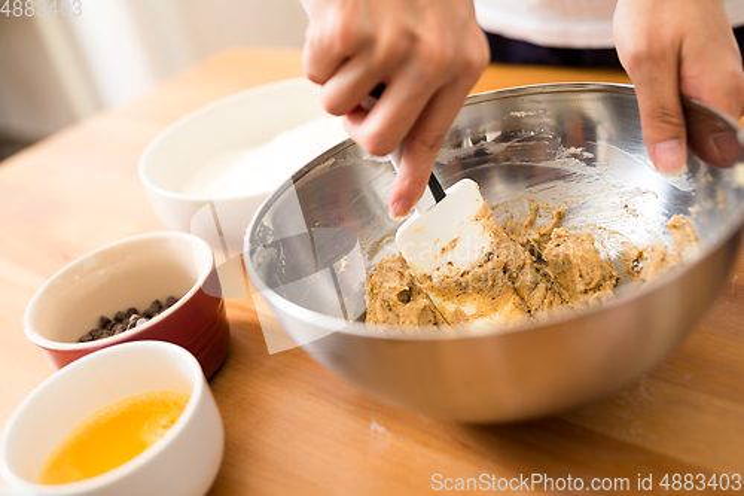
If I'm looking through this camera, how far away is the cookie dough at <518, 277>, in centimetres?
About 40.9 cm.
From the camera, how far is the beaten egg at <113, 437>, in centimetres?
About 34.3 cm.
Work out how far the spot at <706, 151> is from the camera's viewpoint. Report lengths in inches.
About 14.2 in.
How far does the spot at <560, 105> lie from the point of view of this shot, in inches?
About 16.7 in.
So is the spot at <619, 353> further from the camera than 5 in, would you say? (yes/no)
Yes.
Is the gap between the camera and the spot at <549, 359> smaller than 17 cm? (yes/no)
No.
